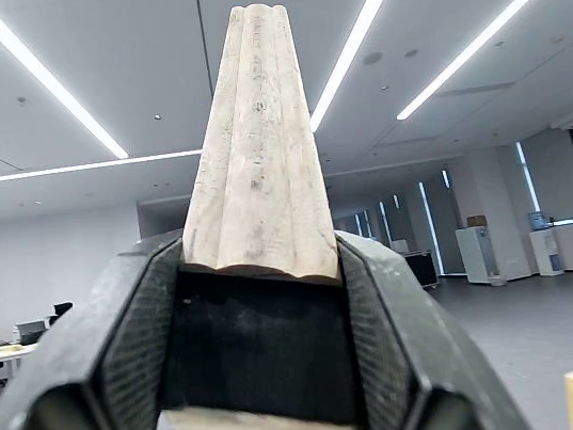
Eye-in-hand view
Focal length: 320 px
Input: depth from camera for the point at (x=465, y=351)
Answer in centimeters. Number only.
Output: 7.3
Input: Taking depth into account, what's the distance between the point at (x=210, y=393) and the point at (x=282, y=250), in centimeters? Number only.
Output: 3.9
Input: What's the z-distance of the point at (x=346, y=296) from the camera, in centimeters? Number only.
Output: 8.2
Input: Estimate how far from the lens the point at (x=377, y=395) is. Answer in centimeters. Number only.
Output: 7.1
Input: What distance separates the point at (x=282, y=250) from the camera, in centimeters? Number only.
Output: 8.4
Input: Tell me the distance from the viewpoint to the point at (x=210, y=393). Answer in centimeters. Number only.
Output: 7.7
